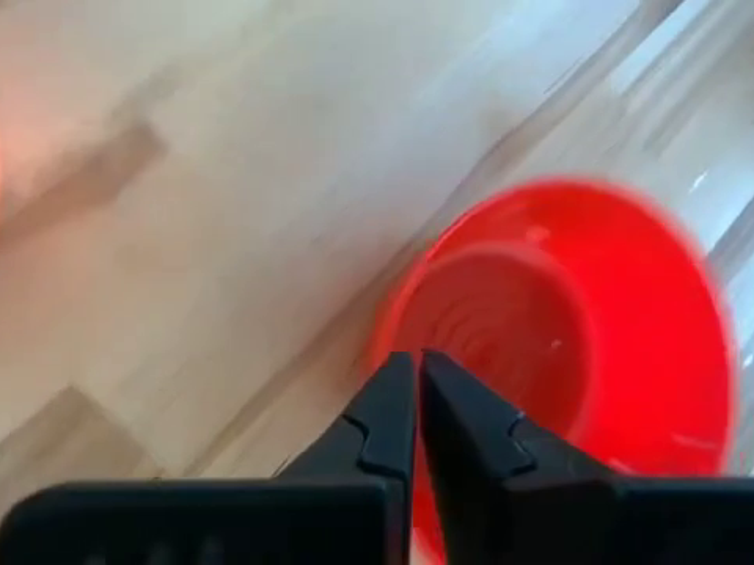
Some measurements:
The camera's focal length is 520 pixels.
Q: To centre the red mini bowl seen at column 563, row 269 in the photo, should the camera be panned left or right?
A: Right.
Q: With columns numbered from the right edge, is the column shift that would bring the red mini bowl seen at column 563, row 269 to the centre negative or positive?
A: Positive.
